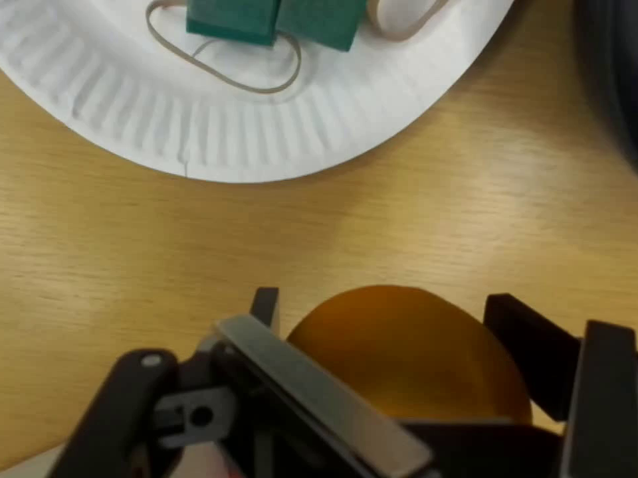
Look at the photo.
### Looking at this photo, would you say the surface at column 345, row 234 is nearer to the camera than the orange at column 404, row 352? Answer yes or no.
no

